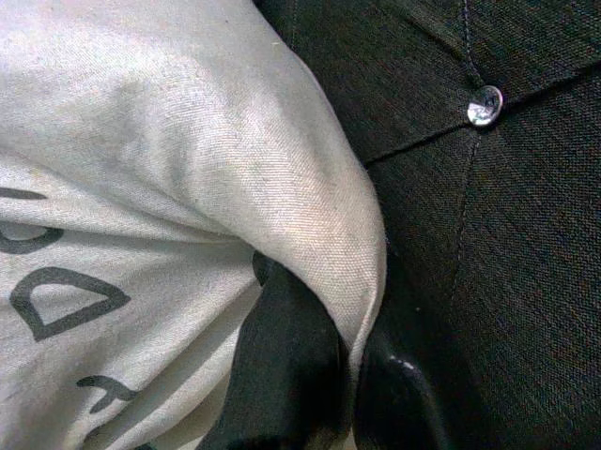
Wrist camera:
Checking: how far is the cloth @ column 310, row 216 from my camera right now? Answer in mm.
=> 62 millimeters.
Checking: how far is the metal button @ column 485, row 105 from my camera right now? Answer in mm.
=> 157 millimeters.
please estimate depth for the spot at column 72, row 432
Answer in mm.
=> 106 millimeters.
Tell me by how much the spot at column 545, row 63 is farther from the camera than the spot at column 85, row 433. Answer in mm.
=> 25 millimeters.
Depth estimate for the spot at column 544, row 234, please. Answer in mm.
=> 142 millimeters.
How far does the spot at column 177, row 358 lie from the point of view of this shot? Answer in mm.
=> 102 millimeters.
The spot at column 328, row 342 — depth? Answer in mm.
=> 61 millimeters.
please estimate depth for the spot at column 183, row 361
Answer in mm.
=> 103 millimeters.
